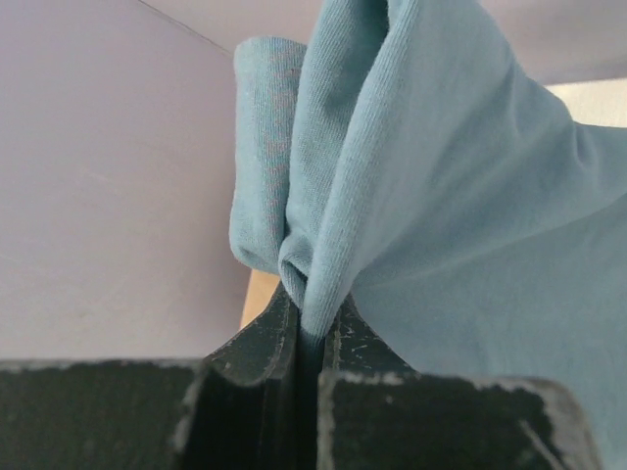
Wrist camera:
**Question:** How far away from the viewer does the point at (134, 71) sit? Round it.
**Answer:** 15 inches.

**Question:** Need depth of the point at (254, 27) from the camera. Round it.
**Answer:** 15 inches.

**Question:** The point at (222, 95) is how far from the camera? Round it.
**Answer:** 17 inches.

**Question:** Depth-wise, how much farther is the point at (467, 177) than the point at (156, 387)? Round it.
**Answer:** 5 inches.

**Question:** What's the camera's distance to the point at (190, 211)? Round it.
**Answer:** 17 inches.

**Question:** So how far away from us is the point at (125, 293) in this picture? Round it.
**Answer:** 16 inches.

**Question:** Measure how far the point at (190, 211) and the point at (125, 293) are from each other. Round it.
**Answer:** 4 inches.

